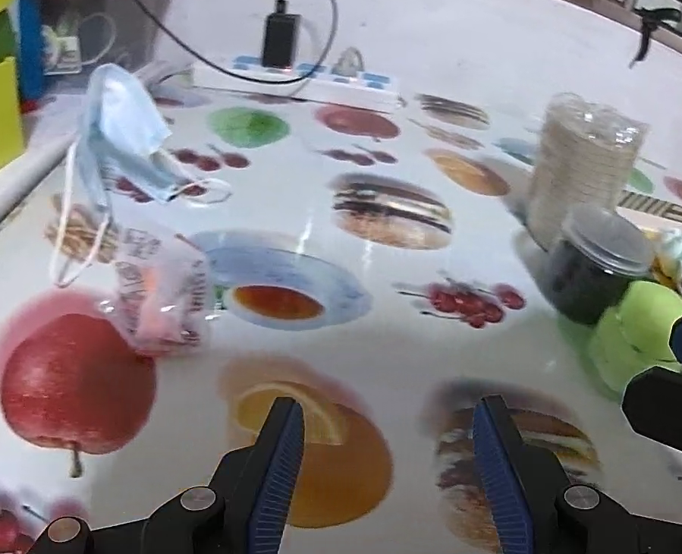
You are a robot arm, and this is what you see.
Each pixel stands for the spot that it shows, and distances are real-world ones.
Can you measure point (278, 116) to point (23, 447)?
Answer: roughly 403 mm
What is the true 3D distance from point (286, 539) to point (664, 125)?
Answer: roughly 795 mm
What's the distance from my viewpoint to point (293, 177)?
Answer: roughly 376 mm
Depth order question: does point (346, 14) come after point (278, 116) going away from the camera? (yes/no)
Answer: yes
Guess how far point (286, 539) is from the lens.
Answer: roughly 165 mm
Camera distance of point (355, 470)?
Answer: roughly 194 mm
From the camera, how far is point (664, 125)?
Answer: roughly 609 mm
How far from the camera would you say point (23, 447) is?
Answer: roughly 166 mm
